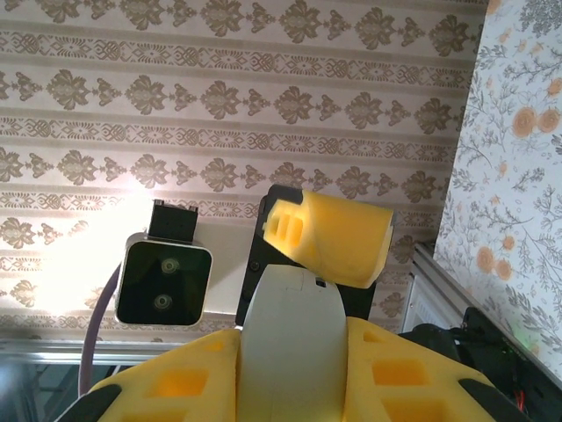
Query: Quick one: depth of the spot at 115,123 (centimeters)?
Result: 64
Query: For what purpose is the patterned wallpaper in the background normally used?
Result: It is normally used to cover and decorate the walls of a room.
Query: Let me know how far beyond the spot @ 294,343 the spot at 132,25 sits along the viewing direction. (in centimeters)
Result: 51
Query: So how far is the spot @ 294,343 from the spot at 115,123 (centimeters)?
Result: 67
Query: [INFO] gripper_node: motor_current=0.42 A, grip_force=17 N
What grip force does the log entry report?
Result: The log entry reports a grip force of 17 N.
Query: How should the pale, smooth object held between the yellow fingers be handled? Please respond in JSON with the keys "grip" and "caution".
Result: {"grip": "Hold it from both sides with gentle, even pressure.", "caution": "Avoid squeezing too hard or letting it slip."}
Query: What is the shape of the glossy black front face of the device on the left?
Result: A square with rounded corners
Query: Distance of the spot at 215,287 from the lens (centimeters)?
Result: 18
